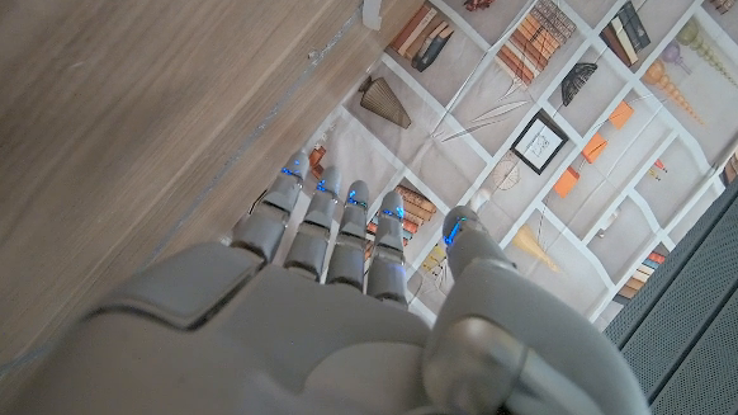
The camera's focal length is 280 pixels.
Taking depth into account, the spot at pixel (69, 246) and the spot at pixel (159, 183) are 0.077 m apart.
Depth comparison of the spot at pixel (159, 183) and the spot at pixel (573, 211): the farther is the spot at pixel (573, 211).
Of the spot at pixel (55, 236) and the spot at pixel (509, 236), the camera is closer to the spot at pixel (55, 236).
